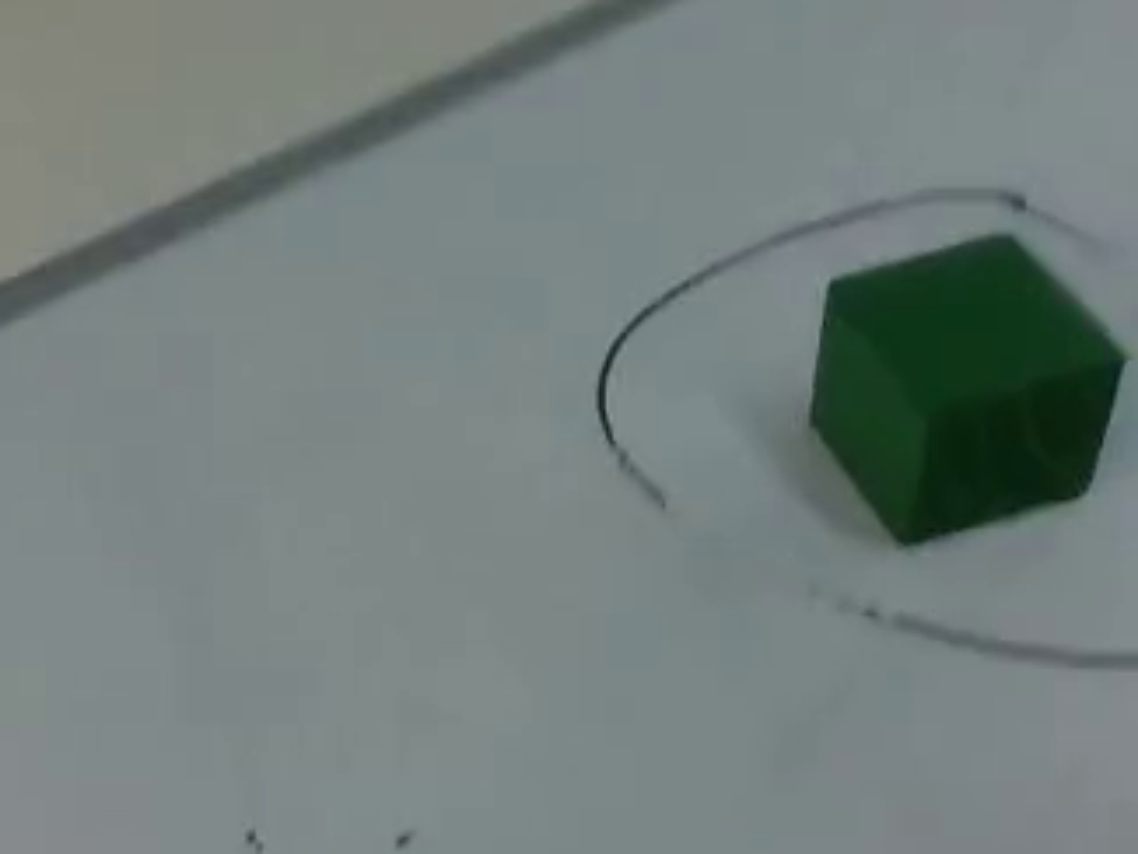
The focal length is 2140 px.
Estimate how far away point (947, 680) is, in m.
0.482
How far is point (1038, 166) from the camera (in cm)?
60.8
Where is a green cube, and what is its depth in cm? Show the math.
Pixel: (968, 376)
Opposite edges: (819, 426), (1116, 344)
Apparent size = sqrt((1116 - 819)^2 + (426 - 344)^2) = 308 px
Actual size ≈ 7.1 cm
Depth = focal length * actual size / apparent size = 2140 * 7.1 / 308 = 49.3 cm
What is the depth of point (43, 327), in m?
0.597
